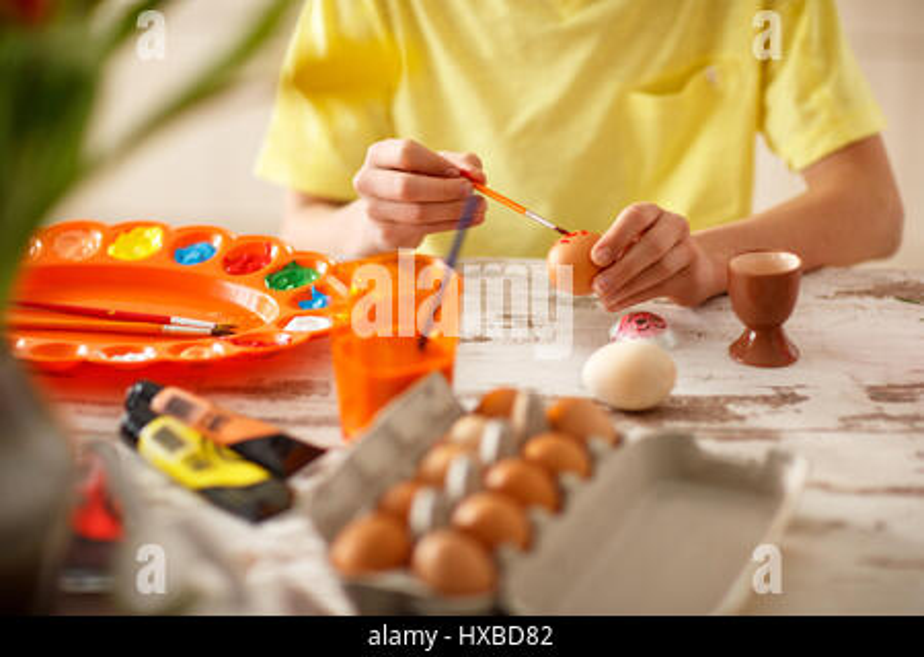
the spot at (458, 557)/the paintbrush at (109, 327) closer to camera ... the spot at (458, 557)
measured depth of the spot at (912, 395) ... 98.4cm
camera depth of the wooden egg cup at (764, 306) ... 100.8cm
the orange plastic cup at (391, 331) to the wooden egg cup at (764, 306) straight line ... 23.4cm
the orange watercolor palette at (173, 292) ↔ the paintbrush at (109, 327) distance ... 7.9cm
